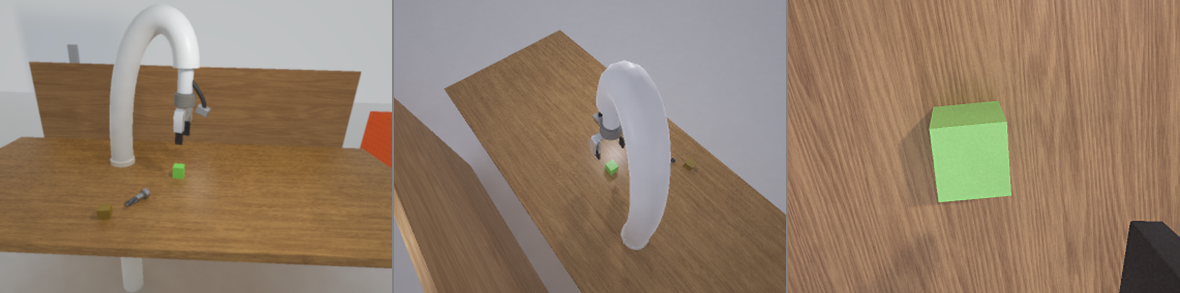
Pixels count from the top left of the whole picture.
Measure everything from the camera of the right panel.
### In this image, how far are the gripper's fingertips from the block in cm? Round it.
9

